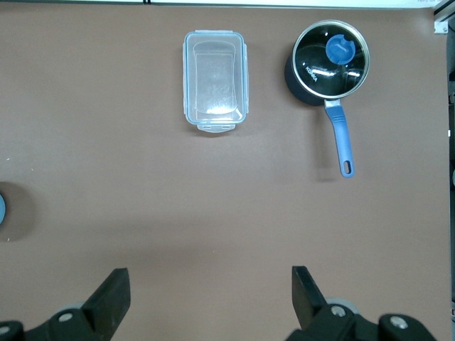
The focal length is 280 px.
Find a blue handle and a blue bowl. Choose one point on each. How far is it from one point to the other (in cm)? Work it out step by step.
Blue handle: pixel (340, 49), depth ≈ 59.3 cm
Blue bowl: pixel (2, 212), depth ≈ 61.2 cm
Offset across the image ≈ 83.2 cm
Depth offset = 61.2 - 59.3 = 1.9 cm
Straight-line distance = √(offset across the image² + depth offset²) = √(83.2² + 1.9²) = 83.2 cm
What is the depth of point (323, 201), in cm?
66.8
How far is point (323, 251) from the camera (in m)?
0.67
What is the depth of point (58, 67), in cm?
63.6
